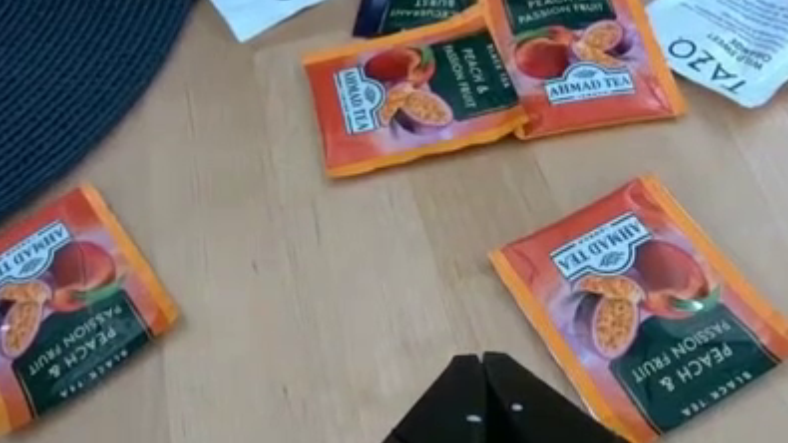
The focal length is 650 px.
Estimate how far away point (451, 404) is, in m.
0.087
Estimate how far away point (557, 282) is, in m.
0.205
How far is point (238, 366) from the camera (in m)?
0.206
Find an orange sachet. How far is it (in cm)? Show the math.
Pixel: (593, 78)
Endpoints: (507, 64), (655, 40)
Size in pixels = sqrt((655 - 507)^2 + (64 - 40)^2) = 150 px
Actual size: about 5.8 cm
Distance = focal length * actual size / size in pixels = 650 * 5.8 / 150 = 25.1 cm
